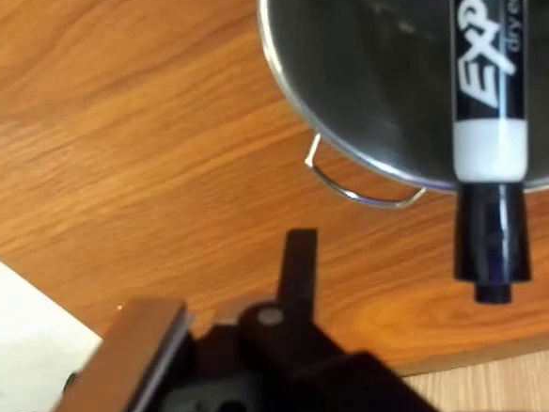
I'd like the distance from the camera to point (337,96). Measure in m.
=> I'd say 0.181 m.
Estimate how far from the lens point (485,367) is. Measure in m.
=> 0.325 m or so.
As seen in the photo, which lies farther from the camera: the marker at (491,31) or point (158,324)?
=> The marker at (491,31) sits farther back.
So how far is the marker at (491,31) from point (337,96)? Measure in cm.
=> ~4.7 cm
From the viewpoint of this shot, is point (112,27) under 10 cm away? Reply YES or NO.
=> NO
